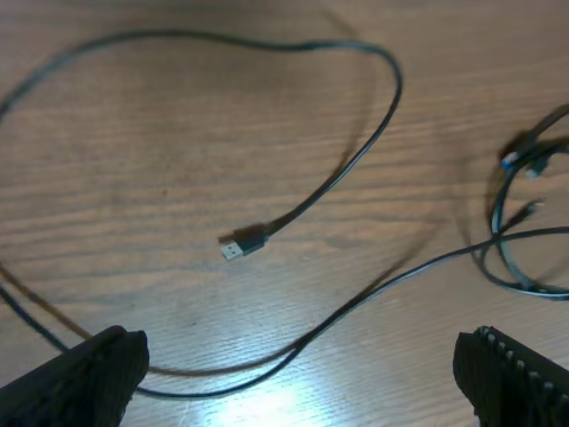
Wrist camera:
Input: What distance is the point at [300, 387] from the camera at? Roughly is fine.
Output: 30 cm
Input: What's the depth to the point at [350, 114]? Roughly is fine.
Output: 31 cm
Input: What's the as-the-crow-flies distance from the point at [350, 114] to the point at [203, 268]? Roughly is fine.
Output: 17 cm
Input: what is distance of the point at [71, 295] to the camera
Roughly is fine.
Output: 27 cm
Input: How far from the camera would you say the point at [53, 170] is? Roughly is fine.
Output: 27 cm
Input: Is the point at [285, 48] in excess of 10 cm from the lens? Answer yes or no.
Output: Yes
